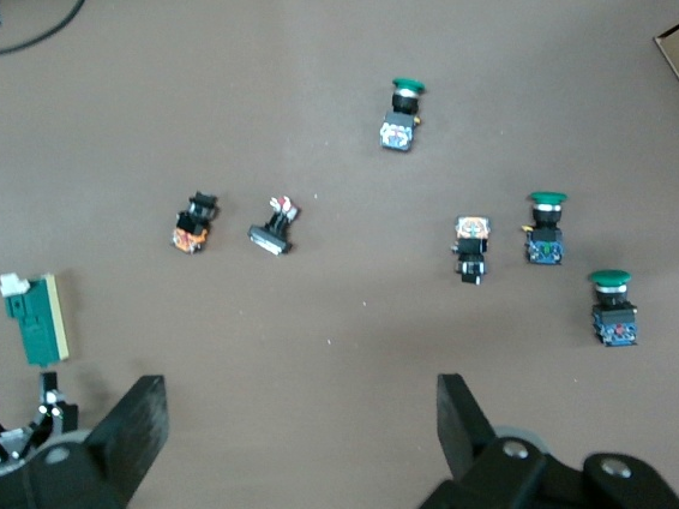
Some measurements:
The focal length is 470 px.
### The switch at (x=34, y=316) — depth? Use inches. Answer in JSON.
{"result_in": 24.5}

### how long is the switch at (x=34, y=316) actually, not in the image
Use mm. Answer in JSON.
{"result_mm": 124}

